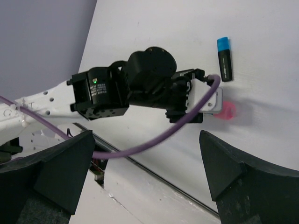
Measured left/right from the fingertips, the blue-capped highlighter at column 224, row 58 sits 17.0 centimeters right.
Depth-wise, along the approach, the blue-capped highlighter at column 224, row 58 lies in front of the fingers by 29.1 centimeters.
